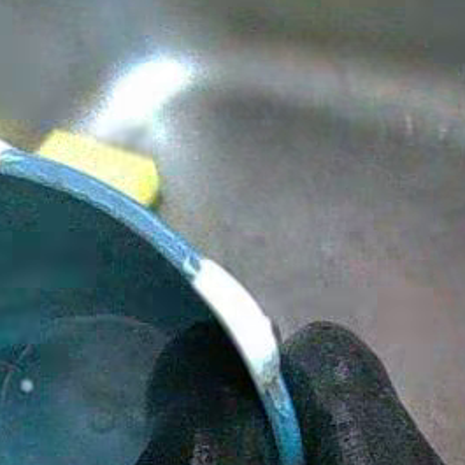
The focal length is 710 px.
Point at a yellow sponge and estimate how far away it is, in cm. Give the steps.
Position in the image: (128, 171)
Edges: (49, 135), (159, 187)
Apparent size = √((159 - 49)² + (187 - 135)²) = 122 px
Real size ≈ 7.0 cm
Distance from the camera = focal length × real size / apparent size = 710 × 7.0 / 122 = 40.7 cm
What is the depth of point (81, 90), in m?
0.404
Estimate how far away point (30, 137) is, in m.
0.386
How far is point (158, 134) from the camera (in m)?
0.425
